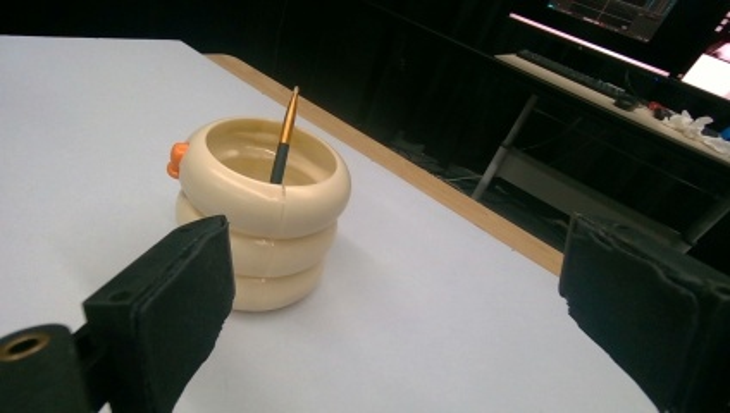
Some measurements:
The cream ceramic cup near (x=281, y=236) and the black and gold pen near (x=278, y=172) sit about 0.041 m from each other.
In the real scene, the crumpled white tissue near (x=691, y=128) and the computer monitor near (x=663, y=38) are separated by 0.405 m, point to point.
